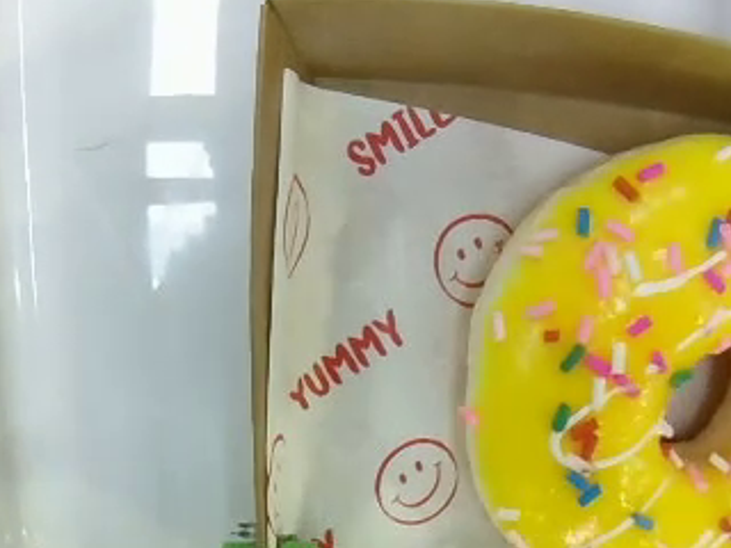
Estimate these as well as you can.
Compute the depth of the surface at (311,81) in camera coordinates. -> The depth is 14.1 cm.
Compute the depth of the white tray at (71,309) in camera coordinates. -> The depth is 14.7 cm.
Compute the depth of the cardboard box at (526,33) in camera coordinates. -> The depth is 13.2 cm.
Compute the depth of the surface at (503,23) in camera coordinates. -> The depth is 12.8 cm.
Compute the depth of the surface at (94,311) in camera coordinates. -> The depth is 14.8 cm.
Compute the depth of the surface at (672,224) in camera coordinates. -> The depth is 14.1 cm.
